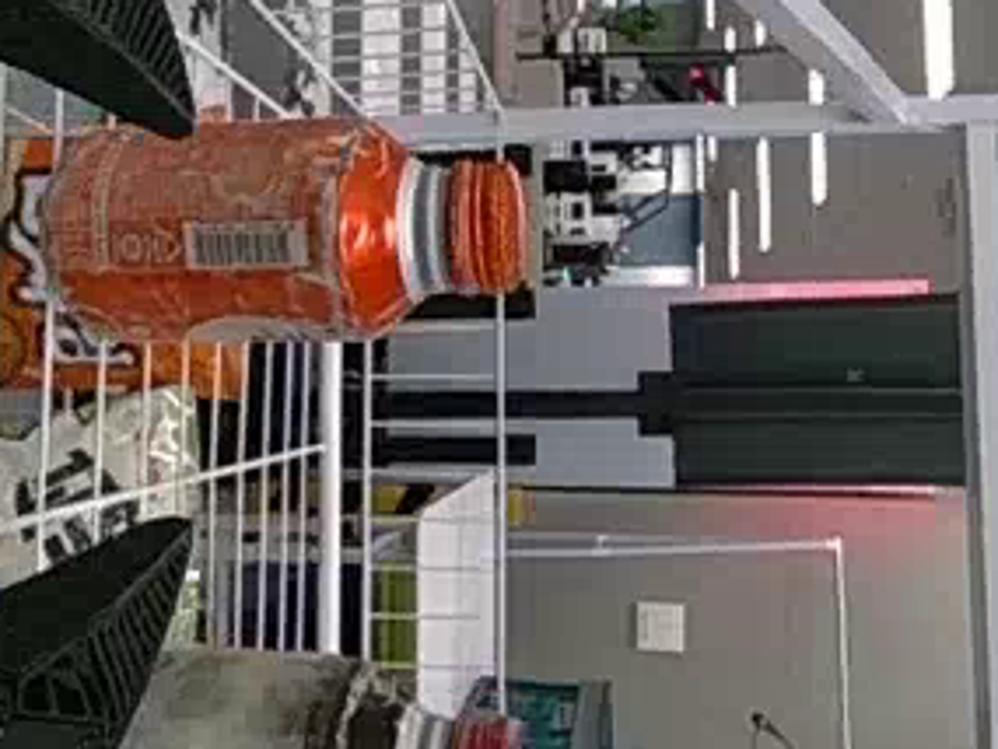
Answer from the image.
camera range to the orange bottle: 7.8 inches.
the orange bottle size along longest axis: 5.2 inches.
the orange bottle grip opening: 2.3 inches.
